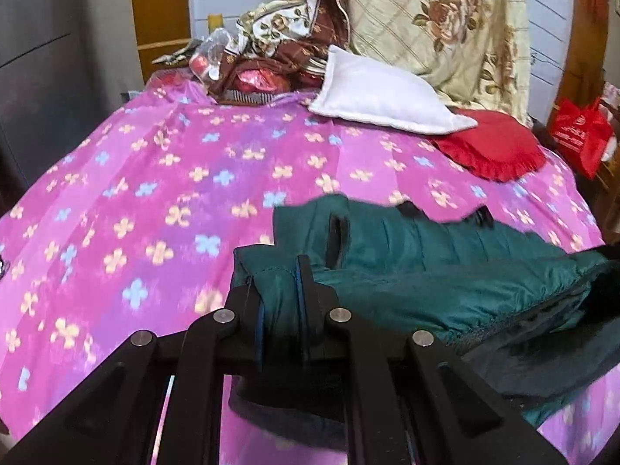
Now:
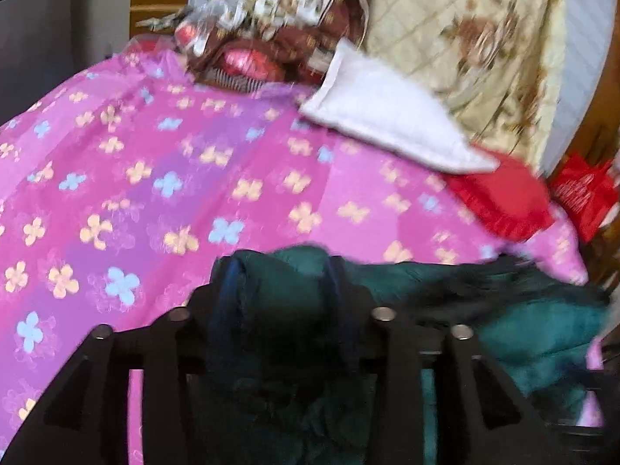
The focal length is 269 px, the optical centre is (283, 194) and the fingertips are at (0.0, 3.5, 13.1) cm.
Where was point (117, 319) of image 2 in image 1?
[207, 267]
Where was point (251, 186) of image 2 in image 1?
[285, 169]
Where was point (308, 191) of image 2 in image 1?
[326, 166]
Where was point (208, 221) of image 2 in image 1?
[260, 195]
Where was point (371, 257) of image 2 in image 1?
[379, 202]
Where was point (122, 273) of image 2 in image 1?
[206, 237]
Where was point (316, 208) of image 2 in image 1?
[334, 176]
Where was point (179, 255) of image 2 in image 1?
[245, 218]
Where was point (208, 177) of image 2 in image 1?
[253, 168]
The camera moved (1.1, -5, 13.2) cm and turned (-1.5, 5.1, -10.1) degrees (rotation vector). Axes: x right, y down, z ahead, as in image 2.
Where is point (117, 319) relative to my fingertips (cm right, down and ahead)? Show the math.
Match in image 1: (207, 267)
Lens distortion: too large to triangulate
Estimated depth ≈ 19.0 cm
Right of the camera ≈ -15.0 cm
Down from the camera ≈ 11.4 cm
Offset = (right, down, depth) − fingertips = (-15.0, 11.4, 19.0) − (0.0, 3.5, 13.1) = (-15.0, 7.9, 5.9) cm
Between the fingers? no
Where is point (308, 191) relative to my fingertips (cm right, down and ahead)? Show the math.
Match in image 1: (326, 166)
Lens distortion: small
Without the rotation = (326, 166) rotated by (1.5, -5.1, 10.1) degrees = (307, 165)
Shift in y = 165 − 191 = -26 px
Pixels from centre = 165 − 194 = -29 px
Depth = (focal length × move down − pixels from centre × move ahead) / shift = (269 × (-5) − (-29) × 13.2) / (-26) = (-1345 − (-382.8)) / (-26) = -962.2 / (-26) = 37.0 cm
Right of the camera = (x − centre x) × depth / focal length = (308 − 283) × 37.0 / 269 = 3.4 cm
Down from the camera = (y − centre y) × depth / focal length = (191 − 194) × 37.0 / 269 = -0.4 cm
Offset = (right, down, depth) − fingertips = (3.4, -0.4, 37.0) − (0.0, 3.5, 13.1) = (3.4, -3.9, 23.9) cm
Between the fingers? no
